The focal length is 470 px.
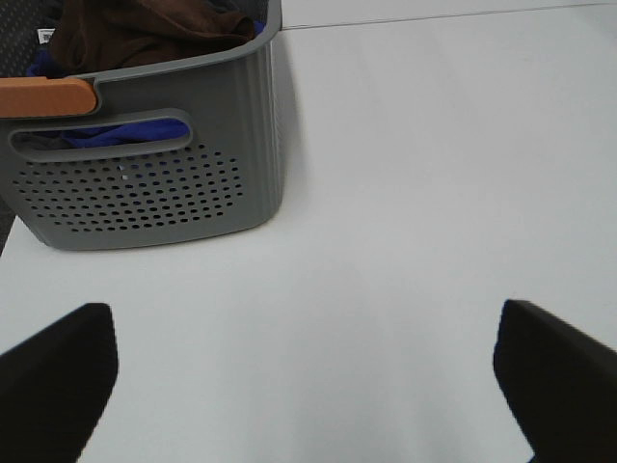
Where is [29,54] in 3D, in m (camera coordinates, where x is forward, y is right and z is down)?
(0.505, -0.291, -0.164)

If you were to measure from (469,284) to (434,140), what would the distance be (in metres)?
0.183

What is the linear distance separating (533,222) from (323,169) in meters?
0.210

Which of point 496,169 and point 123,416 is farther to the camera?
point 496,169

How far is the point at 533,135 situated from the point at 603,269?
0.173 metres

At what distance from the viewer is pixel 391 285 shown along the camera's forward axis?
411mm

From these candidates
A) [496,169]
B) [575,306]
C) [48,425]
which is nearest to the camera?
[48,425]

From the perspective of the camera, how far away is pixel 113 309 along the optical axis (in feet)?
1.342

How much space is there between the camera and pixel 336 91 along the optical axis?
0.590m

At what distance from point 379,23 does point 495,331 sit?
47.7cm

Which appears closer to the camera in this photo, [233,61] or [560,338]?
[560,338]

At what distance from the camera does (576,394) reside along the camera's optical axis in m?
0.091

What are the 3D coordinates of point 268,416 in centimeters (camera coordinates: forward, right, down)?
(34.6, -2.8, 14.9)

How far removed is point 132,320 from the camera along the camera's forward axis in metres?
0.401

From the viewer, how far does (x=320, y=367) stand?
0.367 meters

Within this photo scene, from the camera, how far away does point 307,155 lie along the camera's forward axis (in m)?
0.519

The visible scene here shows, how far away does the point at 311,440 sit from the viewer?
33.4 cm

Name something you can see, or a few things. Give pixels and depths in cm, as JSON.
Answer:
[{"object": "grey basket", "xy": [230, 126], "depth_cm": 35.0}]
